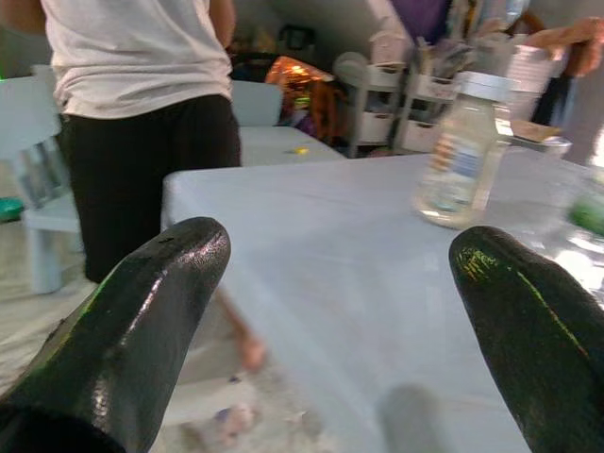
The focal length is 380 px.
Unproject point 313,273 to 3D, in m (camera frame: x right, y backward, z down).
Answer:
(0.008, -0.268, 0.036)

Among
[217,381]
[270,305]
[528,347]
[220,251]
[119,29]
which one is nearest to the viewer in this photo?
[528,347]

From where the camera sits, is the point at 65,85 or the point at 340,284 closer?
the point at 340,284

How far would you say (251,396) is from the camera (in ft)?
3.308

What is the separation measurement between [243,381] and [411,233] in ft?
2.826

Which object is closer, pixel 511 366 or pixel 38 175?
pixel 511 366

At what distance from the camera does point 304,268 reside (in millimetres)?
271

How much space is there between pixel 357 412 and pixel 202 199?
0.231m

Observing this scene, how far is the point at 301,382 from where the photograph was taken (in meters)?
0.198

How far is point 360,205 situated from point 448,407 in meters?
0.224

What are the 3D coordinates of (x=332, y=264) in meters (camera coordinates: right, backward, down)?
(0.022, -0.279, 0.031)

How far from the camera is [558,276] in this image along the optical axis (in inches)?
2.84

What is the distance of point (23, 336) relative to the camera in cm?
105.8

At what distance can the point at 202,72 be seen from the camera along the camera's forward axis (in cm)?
72.7

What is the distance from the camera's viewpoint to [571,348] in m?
0.062

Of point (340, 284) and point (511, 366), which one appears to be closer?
point (511, 366)

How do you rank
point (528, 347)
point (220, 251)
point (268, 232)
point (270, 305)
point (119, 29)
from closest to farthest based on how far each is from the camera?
point (528, 347)
point (220, 251)
point (270, 305)
point (268, 232)
point (119, 29)

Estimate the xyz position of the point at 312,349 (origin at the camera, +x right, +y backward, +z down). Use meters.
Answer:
(0.006, -0.207, 0.069)

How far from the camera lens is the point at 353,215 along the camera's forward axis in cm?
35.9

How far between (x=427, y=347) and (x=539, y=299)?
0.527 ft

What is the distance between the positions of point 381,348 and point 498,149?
0.212 meters

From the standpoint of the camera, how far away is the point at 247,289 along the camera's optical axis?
0.816 ft

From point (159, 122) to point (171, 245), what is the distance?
2.331ft
